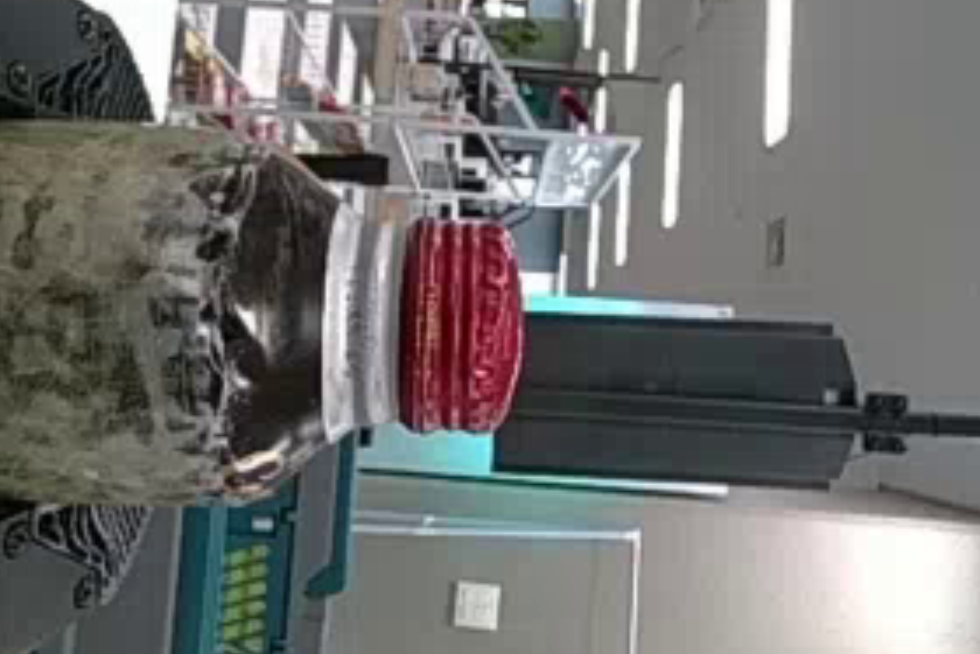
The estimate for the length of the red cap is 0.04m.
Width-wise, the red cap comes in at 0.02m.
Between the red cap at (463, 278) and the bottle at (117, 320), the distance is 0.06m.
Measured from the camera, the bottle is 0.12m away.
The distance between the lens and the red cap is 0.14m.
